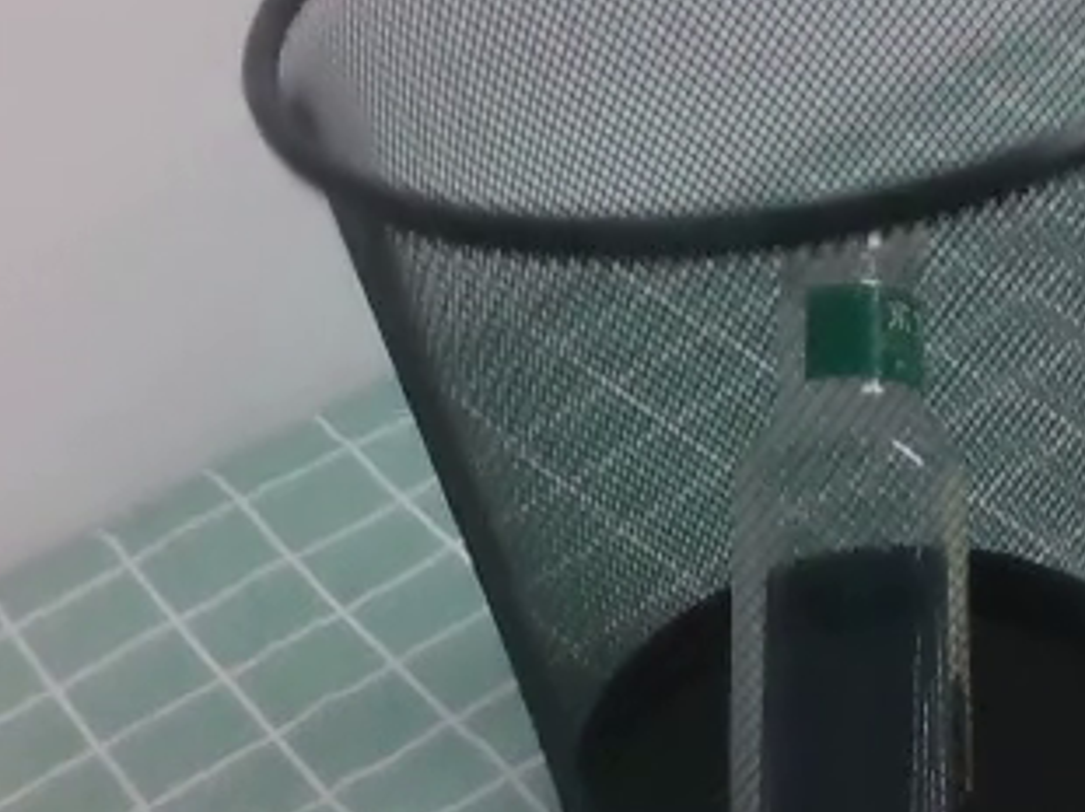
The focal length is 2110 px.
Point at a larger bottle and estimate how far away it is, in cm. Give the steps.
Pixel: (848, 621)
Opposite edges: (733, 587), (964, 590)
Span in the image = sqrt((964 - 733)**2 + (590 - 587)**2) = 231 px
Real span ~ 5.5 cm
Distance = focal length * real span / span in the image = 2110 * 5.5 / 231 = 50.2 cm
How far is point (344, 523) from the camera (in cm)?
76.9
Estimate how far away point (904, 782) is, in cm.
52.2
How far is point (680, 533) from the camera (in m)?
0.472
